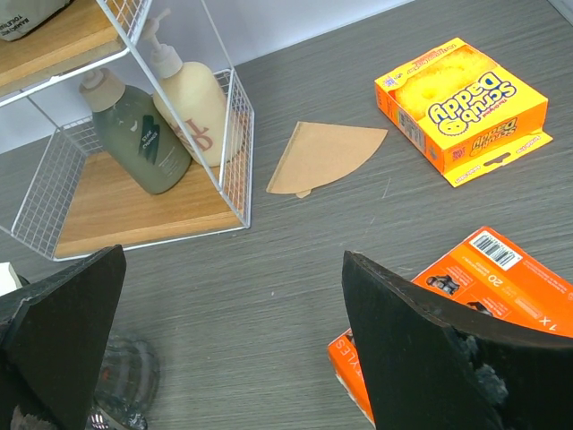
Q: Forward gap along the tool axis between gripper tips and the orange sponge box @ (466,111)?
A: About 23.8 centimetres along the axis.
Q: Horizontal alignment with the orange sponge box @ (466,111) requires moving which way, left or right?
A: From what I can see, right.
Q: Estimate the straight-line distance from the gripper tips to the brown paper filter @ (327,151).
A: Estimated at 35.4 centimetres.
Q: The orange pack @ (488,275) right of the gripper? (Y/N)
A: Y
Q: tcp to the orange pack @ (488,275) along the approach axis, how far
A: That'd be 7.9 centimetres.
